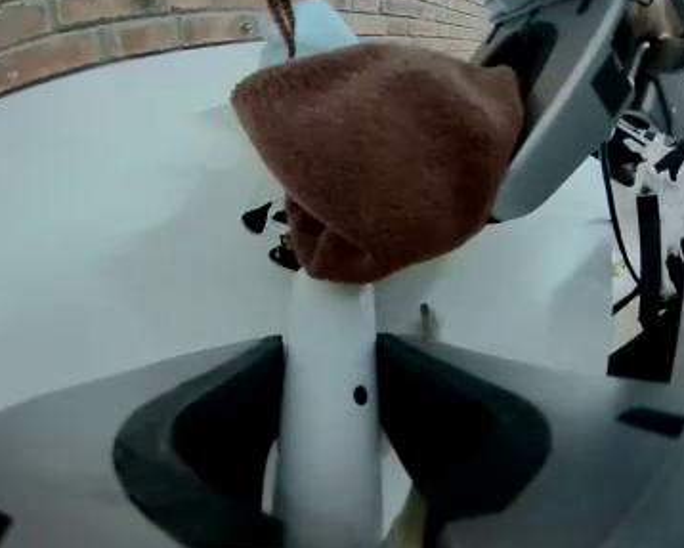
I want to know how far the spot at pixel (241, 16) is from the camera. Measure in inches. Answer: 14.1 in
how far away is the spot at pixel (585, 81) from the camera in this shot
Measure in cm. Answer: 6.6 cm
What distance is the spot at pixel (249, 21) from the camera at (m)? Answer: 0.376 m
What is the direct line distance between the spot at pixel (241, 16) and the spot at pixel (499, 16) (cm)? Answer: 47.9 cm
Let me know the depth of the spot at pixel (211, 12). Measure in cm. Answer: 31.8 cm
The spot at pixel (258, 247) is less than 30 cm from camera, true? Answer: yes
